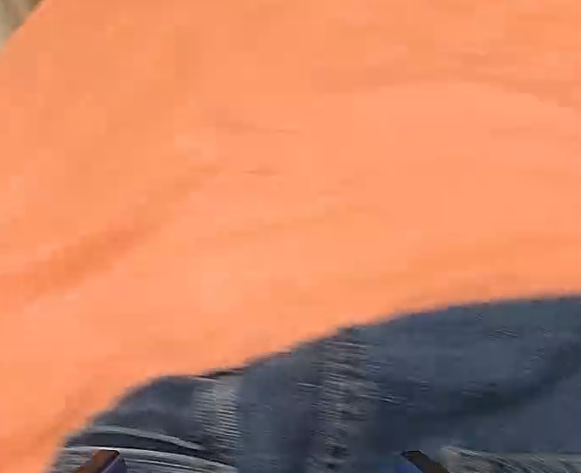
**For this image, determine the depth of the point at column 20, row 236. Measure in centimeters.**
34.7 cm

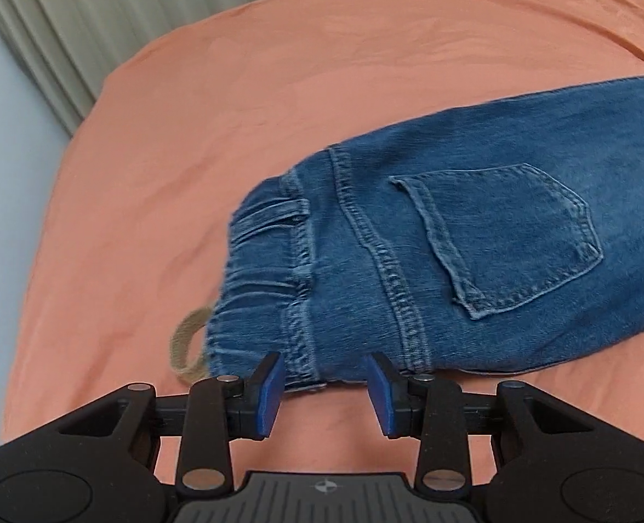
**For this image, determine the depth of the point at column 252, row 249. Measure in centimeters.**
24.2 cm

